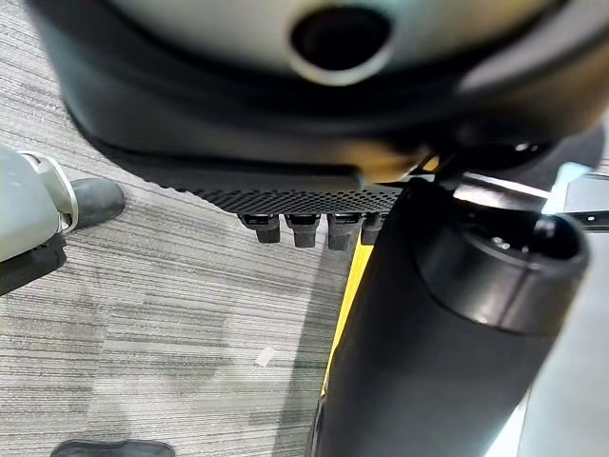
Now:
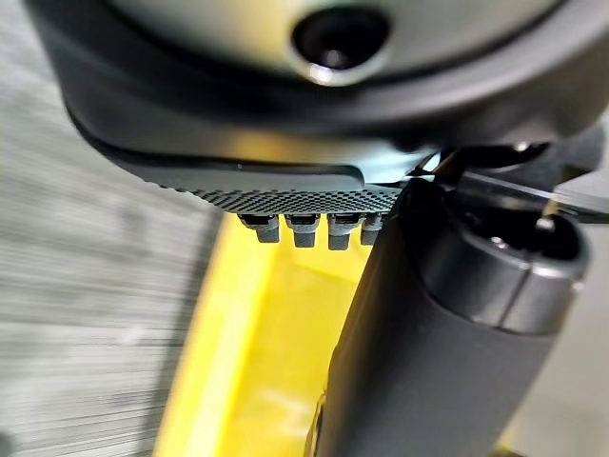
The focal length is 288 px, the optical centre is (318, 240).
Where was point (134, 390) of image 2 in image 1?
[269, 414]
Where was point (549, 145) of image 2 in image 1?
on the gripper
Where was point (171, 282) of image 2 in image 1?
[302, 308]
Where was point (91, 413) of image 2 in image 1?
[234, 433]
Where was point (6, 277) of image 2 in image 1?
[177, 303]
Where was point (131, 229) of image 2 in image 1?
[271, 258]
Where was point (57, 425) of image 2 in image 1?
[207, 441]
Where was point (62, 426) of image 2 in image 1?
[210, 443]
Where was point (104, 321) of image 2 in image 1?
[247, 344]
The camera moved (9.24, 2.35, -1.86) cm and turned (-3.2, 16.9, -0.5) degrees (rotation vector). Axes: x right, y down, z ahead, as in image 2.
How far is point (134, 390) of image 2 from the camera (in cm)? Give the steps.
Match in image 1: (269, 414)
Lens distortion: small
With the camera's turn undone = (269, 414) rotated by (3.2, -16.9, 0.5) degrees = (176, 408)
Parallax in x = 176 - 134 = 42 px
Pixels from centre = 176 - 318 = -142 px
Depth = (focal length * move right - pixels from centre * move ahead) / parallax = (288 * 9.24 - (-142) * (-1.86)) / 42 = (2661.12 - 264.12) / 42 = 2397 / 42 = 57.1 cm
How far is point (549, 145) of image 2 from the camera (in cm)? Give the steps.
Match in image 1: it moves with the camera, so can't triangulate
Estimated depth ≈ 5.1 cm
